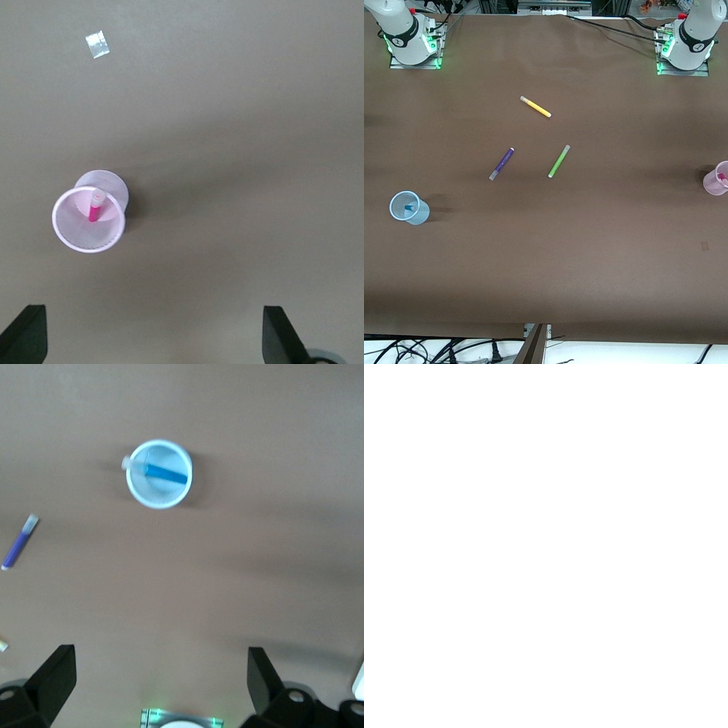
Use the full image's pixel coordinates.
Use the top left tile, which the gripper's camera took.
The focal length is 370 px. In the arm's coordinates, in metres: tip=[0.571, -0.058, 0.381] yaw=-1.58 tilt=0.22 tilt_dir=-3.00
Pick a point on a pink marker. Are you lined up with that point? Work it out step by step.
Pink marker: at (95, 207)
Spot straight below the gripper: (163, 136)
Offset right in the image ~ -0.093 m
Offset up in the image ~ -0.080 m
Image right, in the arm's axes = (cos(yaw), sin(yaw)) = (cos(-1.58), sin(-1.58)) = (-0.009, -1.000)
Image up, in the arm's axes = (-sin(yaw), cos(yaw)) = (1.000, -0.009)
Move = offset right * image right + offset up * image up = -0.093 * (-0.009, -1.000) + (-0.080) * (1.000, -0.009) = (-0.079, 0.094) m
Goal = tip + move = (0.571, -0.058) + (-0.079, 0.094) = (0.492, 0.036) m
Length of the move = sqrt((-0.079)**2 + 0.094**2) = 0.123 m
Lined up (within 0.02 m)? 0.123 >= 0.02, so no
